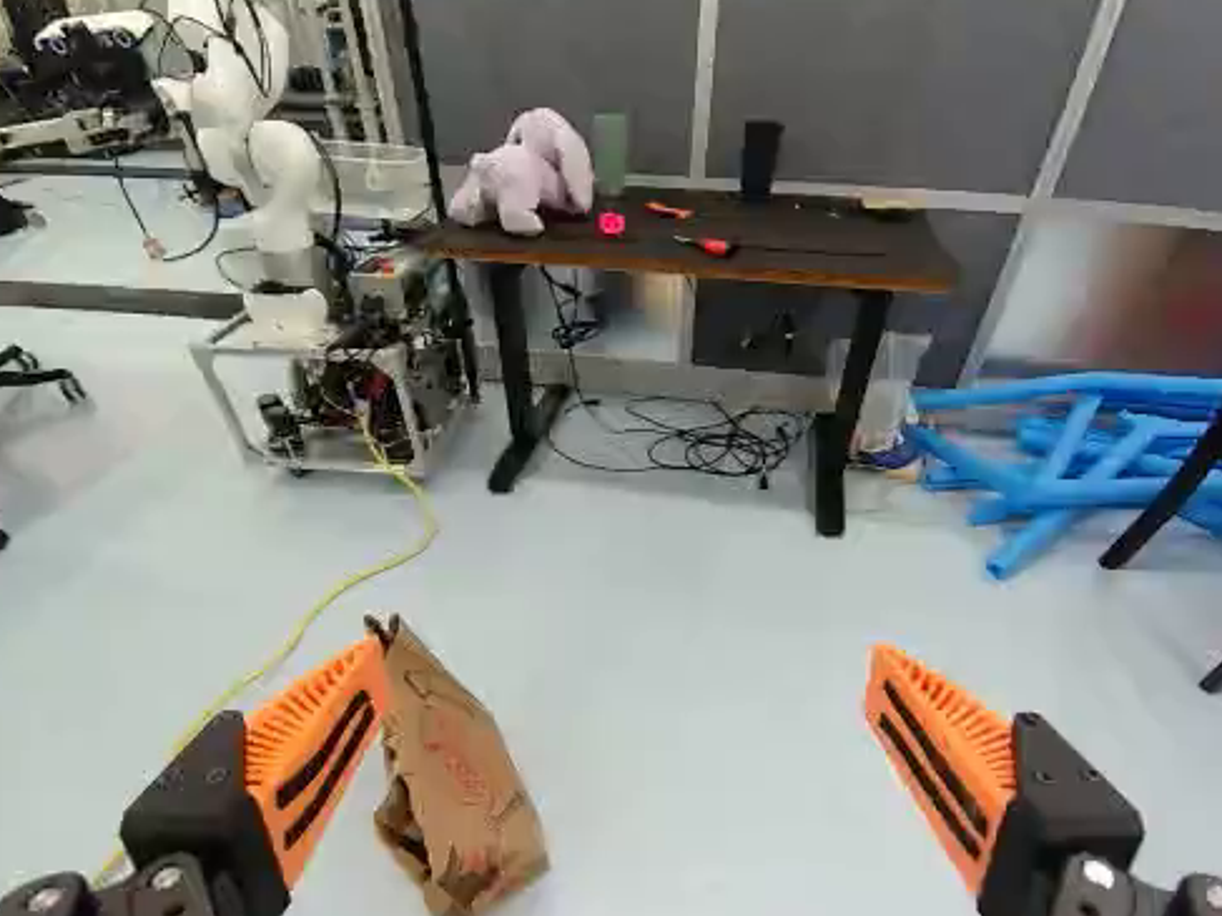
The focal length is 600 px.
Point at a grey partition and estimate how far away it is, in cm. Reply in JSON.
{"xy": [892, 56], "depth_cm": 138.7}
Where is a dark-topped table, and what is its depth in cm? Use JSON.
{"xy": [809, 264], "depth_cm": 117.3}
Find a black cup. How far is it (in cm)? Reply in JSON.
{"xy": [761, 156], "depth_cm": 145.4}
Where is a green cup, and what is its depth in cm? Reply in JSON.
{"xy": [611, 151], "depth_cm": 152.4}
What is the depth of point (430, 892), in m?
0.816
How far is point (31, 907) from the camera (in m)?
0.097
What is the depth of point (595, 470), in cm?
172.4
